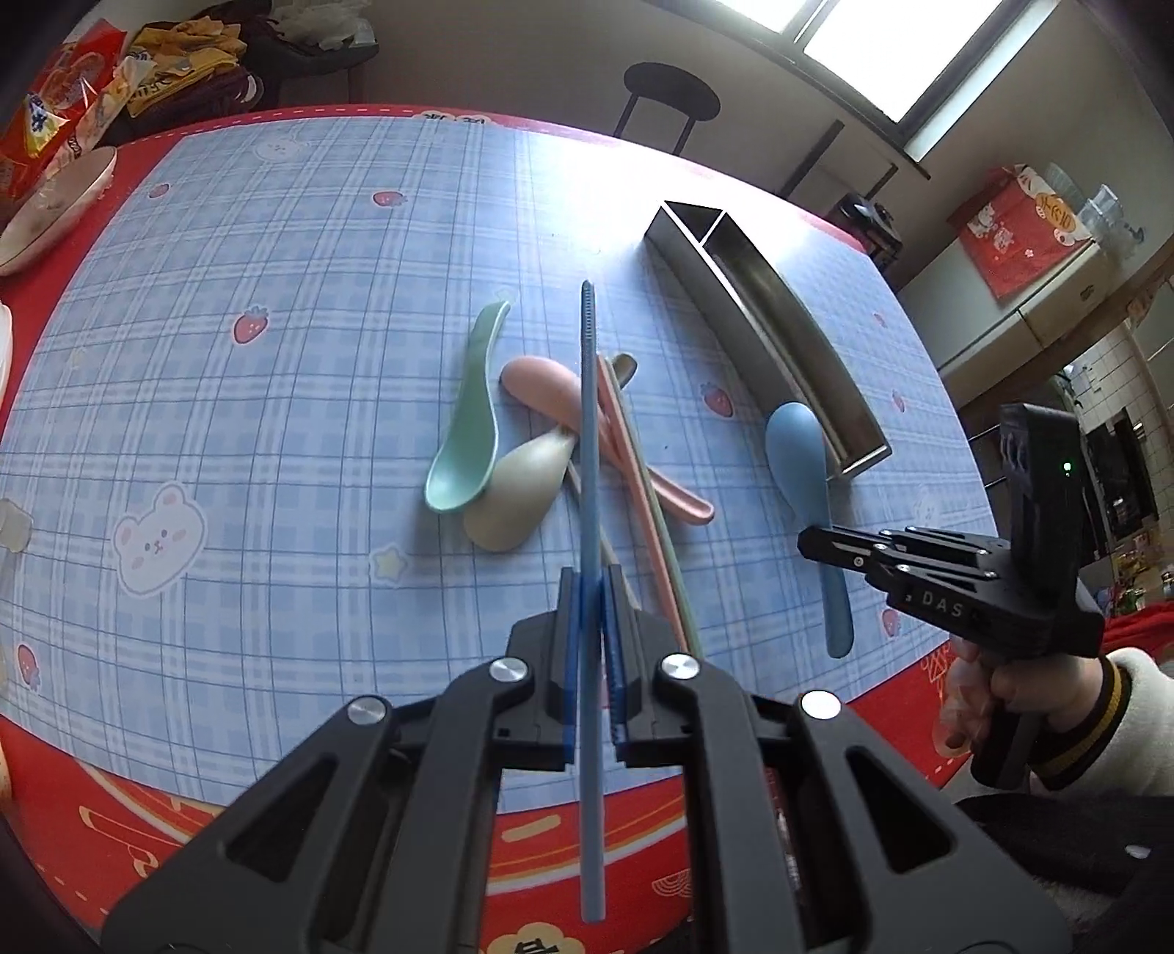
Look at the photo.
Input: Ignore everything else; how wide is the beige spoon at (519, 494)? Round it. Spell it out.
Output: Three centimetres
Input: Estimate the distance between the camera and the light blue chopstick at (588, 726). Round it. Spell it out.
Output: Eleven centimetres
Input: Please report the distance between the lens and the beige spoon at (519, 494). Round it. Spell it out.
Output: Twenty-two centimetres
